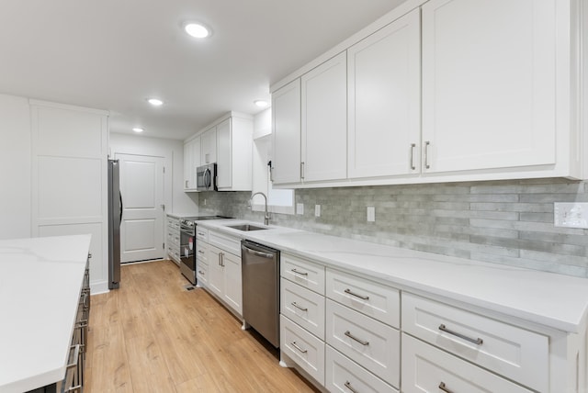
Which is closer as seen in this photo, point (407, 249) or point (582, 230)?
point (582, 230)

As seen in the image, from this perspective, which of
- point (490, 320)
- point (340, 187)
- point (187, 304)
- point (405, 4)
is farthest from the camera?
point (187, 304)

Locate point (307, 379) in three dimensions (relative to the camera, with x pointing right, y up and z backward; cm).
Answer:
(9, -127, -190)

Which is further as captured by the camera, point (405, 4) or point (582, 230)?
point (405, 4)

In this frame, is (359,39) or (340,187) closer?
(359,39)

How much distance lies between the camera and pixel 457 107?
1.32 m

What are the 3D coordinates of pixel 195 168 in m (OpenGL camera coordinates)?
(-1.75, 0.50, -4.88)

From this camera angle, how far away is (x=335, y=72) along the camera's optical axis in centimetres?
199

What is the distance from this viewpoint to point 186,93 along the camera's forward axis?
2939 millimetres

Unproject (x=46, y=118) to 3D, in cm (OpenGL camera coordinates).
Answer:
(-291, 91, -323)

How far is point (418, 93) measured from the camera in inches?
58.0

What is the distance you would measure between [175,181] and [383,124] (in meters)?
4.85

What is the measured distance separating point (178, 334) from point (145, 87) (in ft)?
7.95

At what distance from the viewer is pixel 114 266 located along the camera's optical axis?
12.1 feet

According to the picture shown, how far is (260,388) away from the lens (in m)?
1.82

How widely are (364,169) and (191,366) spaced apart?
1920mm

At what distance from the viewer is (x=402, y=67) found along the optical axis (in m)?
1.54

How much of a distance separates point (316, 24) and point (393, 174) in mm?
1082

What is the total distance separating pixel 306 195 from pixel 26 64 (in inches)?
104

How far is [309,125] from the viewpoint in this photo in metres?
2.24

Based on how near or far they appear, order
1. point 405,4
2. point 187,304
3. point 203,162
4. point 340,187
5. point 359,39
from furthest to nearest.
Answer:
point 203,162 → point 187,304 → point 340,187 → point 359,39 → point 405,4

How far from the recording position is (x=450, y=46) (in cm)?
133

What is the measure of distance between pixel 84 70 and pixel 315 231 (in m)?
2.51
